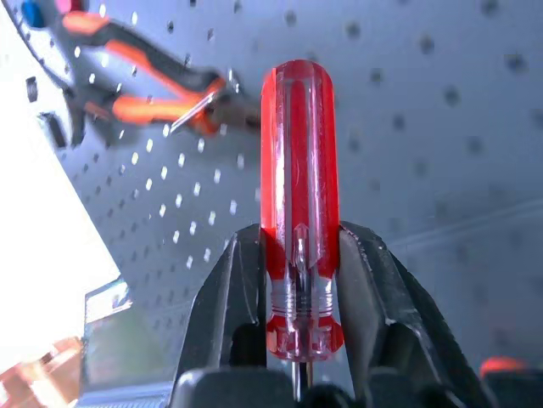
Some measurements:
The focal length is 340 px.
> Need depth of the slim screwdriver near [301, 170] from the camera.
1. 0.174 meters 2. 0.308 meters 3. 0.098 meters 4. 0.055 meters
3. 0.098 meters
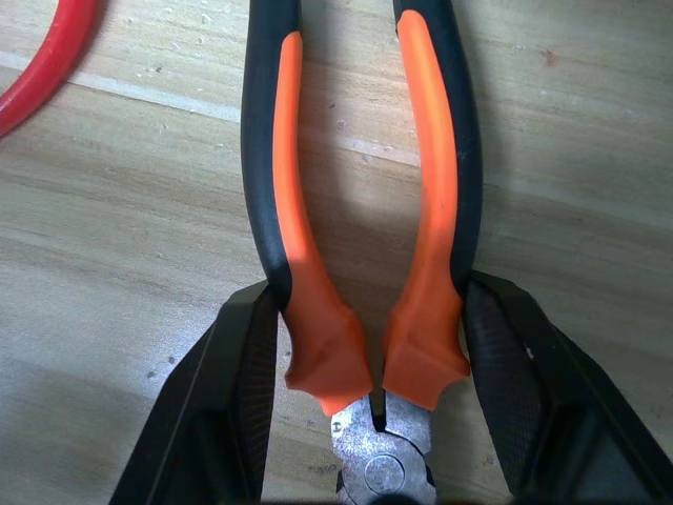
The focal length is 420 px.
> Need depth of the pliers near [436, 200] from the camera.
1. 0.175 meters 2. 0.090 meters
2. 0.090 meters
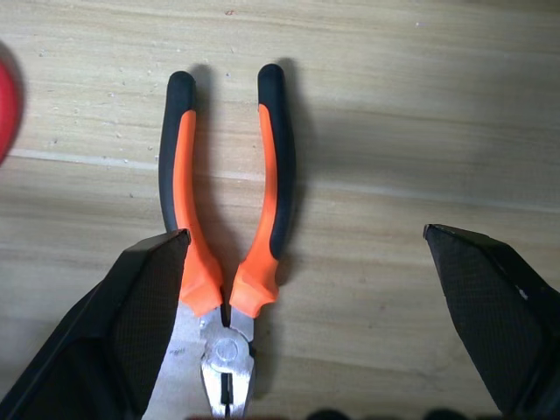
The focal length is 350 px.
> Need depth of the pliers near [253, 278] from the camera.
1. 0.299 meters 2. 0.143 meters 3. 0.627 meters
2. 0.143 meters
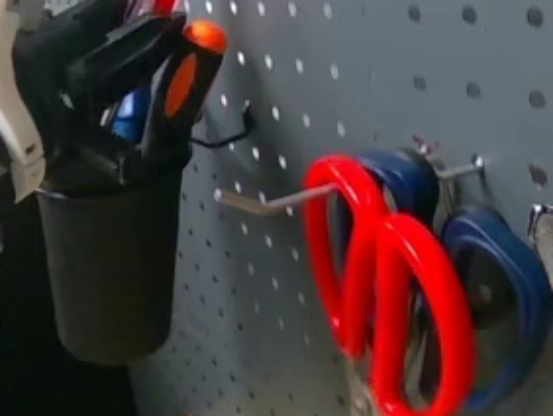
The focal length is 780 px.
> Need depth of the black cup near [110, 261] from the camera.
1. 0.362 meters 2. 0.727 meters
1. 0.362 meters
